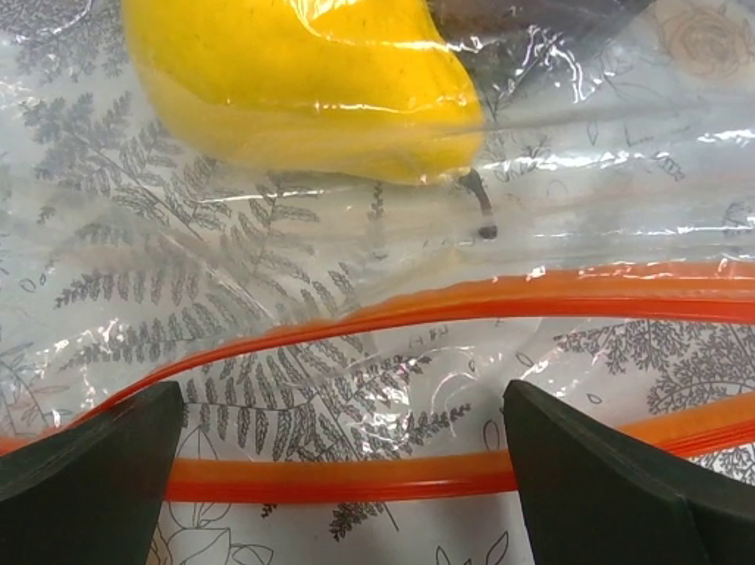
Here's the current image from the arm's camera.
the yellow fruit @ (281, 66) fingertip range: 79 millimetres
